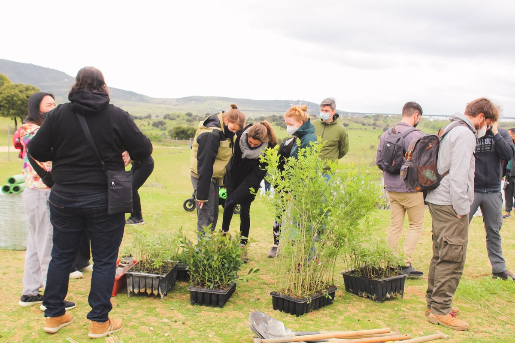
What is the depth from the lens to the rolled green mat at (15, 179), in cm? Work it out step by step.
Edges: (7, 181), (23, 178)
True span across the line of sight ≈ 24.3 cm
Span in pixels = √((23 − 7)² + (181 − 178)²) = 16 px
Focal length ≈ 390 px
Distance = focal length × true span ÷ span in pixels = 390 × 24.3 ÷ 16 = 592.3 cm
